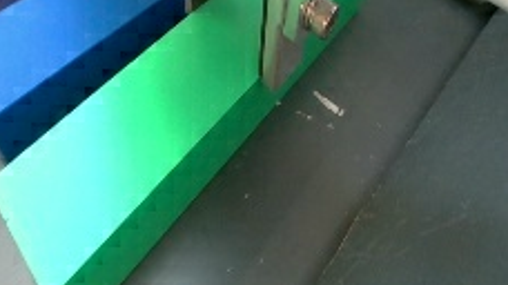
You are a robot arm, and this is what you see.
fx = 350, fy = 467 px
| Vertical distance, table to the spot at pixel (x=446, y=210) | 3.0 cm |
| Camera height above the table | 14.3 cm |
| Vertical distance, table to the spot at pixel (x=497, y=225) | 4.1 cm |
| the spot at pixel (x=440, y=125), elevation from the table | 1.6 cm |
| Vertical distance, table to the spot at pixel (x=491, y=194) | 3.7 cm |
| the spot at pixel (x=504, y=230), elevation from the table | 4.3 cm |
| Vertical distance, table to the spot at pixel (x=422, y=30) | 0.0 cm |
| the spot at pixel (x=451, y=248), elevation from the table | 3.5 cm |
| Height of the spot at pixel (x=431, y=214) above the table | 2.7 cm |
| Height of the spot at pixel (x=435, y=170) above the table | 2.2 cm |
